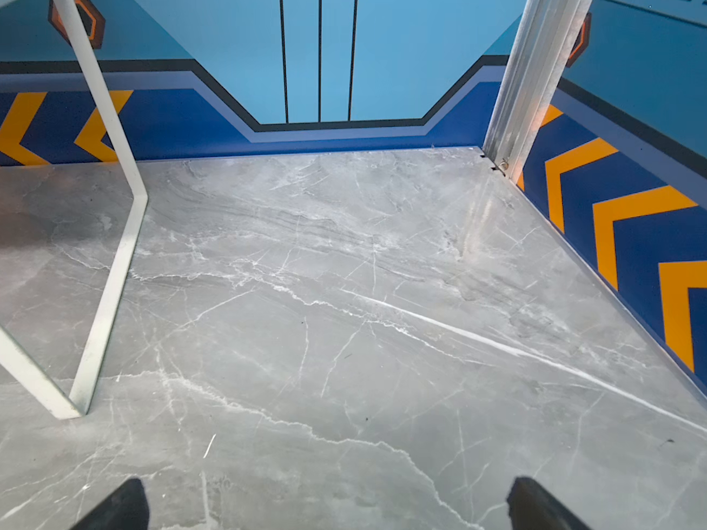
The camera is 18.7 centimetres above the floor.
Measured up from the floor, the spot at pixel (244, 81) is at 5.7 centimetres.
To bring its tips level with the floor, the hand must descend 8.5 centimetres.
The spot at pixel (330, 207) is 0.0 centimetres above the floor.
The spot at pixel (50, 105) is 3.9 centimetres above the floor.
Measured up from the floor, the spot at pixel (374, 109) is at 2.5 centimetres.
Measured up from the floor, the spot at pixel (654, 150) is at 6.0 centimetres.
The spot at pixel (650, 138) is 6.5 centimetres above the floor.
